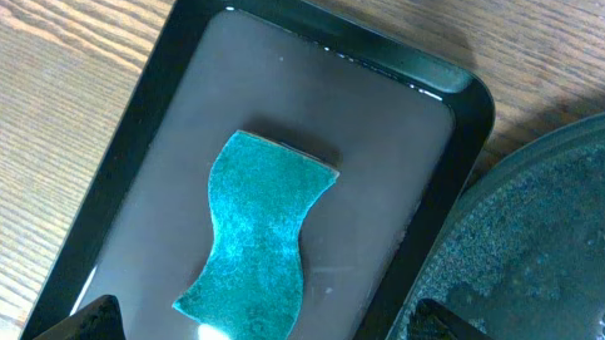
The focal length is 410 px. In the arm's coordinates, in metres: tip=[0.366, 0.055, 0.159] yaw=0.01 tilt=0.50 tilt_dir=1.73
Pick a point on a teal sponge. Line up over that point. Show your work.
Teal sponge: pixel (257, 244)
Going straight down, the gripper lands at: (284, 243)
Error right in the picture ≈ -0.016 m
Error up in the picture ≈ 0.000 m
Picture right, in the arm's axes = (cos(yaw), sin(yaw)) = (cos(0.01), sin(0.01)) = (1.000, 0.010)
Picture up, in the arm's axes = (-sin(yaw), cos(yaw)) = (-0.010, 1.000)
Move = error right × picture right + error up × picture up = -0.016 × (1.000, 0.010) + 0.000 × (-0.010, 1.000) = (-0.016, 0.000) m
Target = tip + move = (0.366, 0.055) + (-0.016, 0.000) = (0.350, 0.055) m
Length of the move = √((-0.016)² + 0.000²) = 0.016 m
Lined up to begin with (within 0.02 m)? 0.016 < 0.02, so yes
